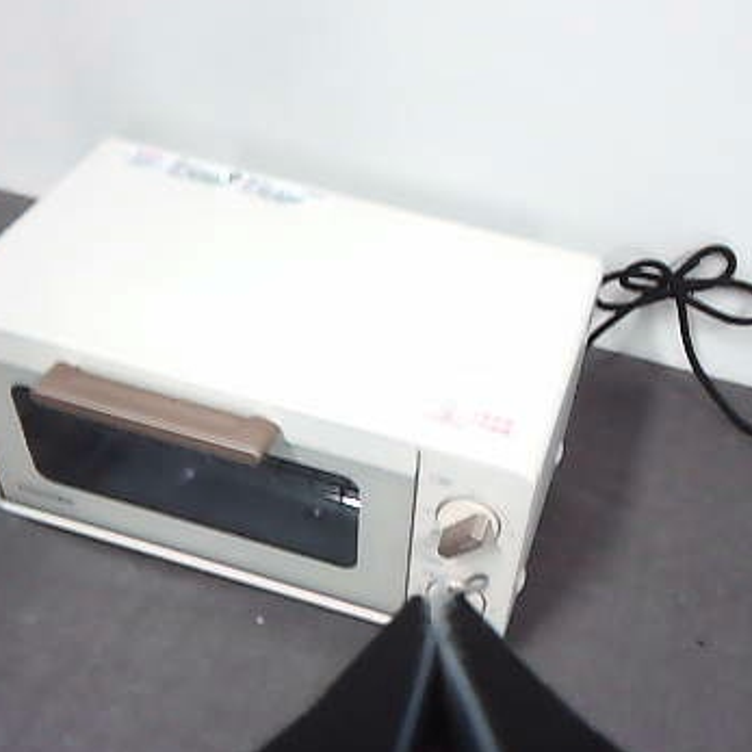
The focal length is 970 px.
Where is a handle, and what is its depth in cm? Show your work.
Position in the image: (241, 438)
Edges: (39, 381), (270, 446)
Apparent size = √((270 - 39)² + (446 - 381)²) = 240 px
Physical size ≈ 13.6 cm
Depth = focal length × physical size / apparent size = 970 × 13.6 / 240 = 55.0 cm
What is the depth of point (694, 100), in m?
0.731
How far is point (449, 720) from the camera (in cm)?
10.9
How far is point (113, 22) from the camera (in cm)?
82.6
